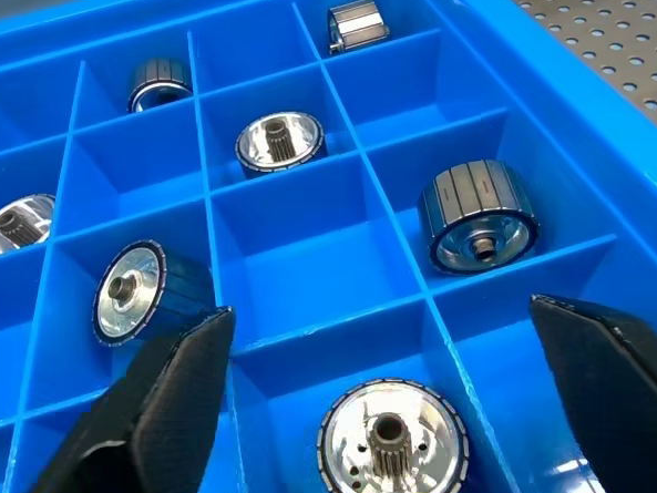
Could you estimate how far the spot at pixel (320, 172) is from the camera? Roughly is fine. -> about 158 millimeters
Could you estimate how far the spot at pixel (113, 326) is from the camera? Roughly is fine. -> about 140 millimeters
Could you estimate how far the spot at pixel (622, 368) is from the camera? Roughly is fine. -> about 69 millimeters
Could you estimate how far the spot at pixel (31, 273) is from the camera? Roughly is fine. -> about 160 millimeters
